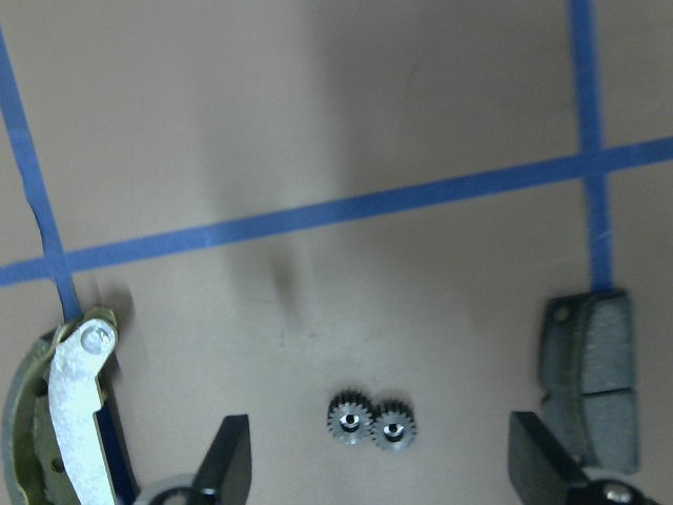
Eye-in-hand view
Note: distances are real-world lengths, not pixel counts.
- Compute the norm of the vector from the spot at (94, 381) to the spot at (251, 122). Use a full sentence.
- A straight line from the spot at (94, 381) to the spot at (251, 122) would be 0.130m long.
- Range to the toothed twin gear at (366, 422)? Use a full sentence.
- In this image, the depth of the toothed twin gear at (366, 422) is roughly 0.224m.
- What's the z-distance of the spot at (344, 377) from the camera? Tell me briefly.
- Measured from the camera, the spot at (344, 377) is 0.224m away.
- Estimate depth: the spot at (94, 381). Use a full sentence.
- Seen from the camera, the spot at (94, 381) lies at a depth of 0.209m.
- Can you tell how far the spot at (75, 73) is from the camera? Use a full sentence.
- The photo places the spot at (75, 73) at a depth of 0.206m.
